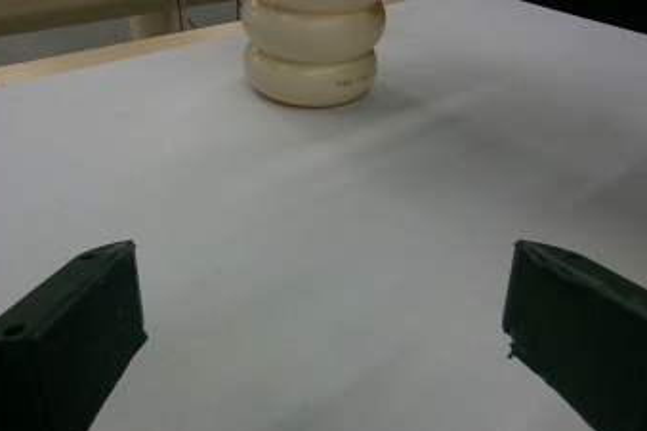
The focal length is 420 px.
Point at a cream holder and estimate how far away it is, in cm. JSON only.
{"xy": [312, 60], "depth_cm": 28.0}
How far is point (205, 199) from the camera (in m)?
0.23
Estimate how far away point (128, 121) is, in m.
0.29
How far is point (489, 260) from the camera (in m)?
0.21
